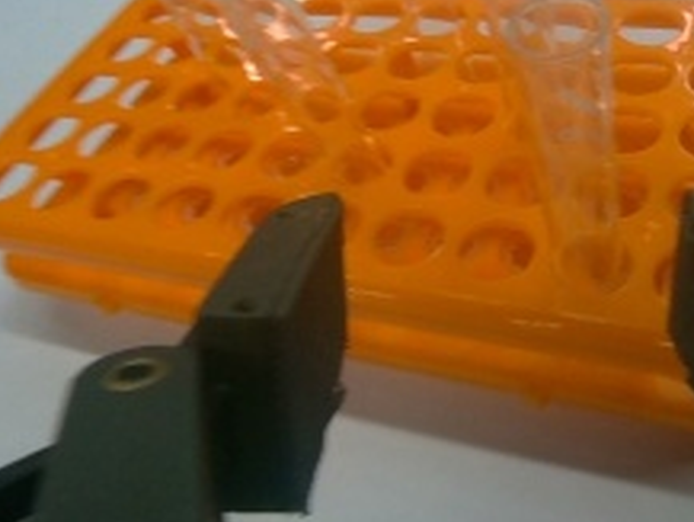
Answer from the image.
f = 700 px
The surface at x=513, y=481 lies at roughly 17 cm from the camera.
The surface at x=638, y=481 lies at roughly 16 cm from the camera.
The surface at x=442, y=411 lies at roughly 19 cm from the camera.
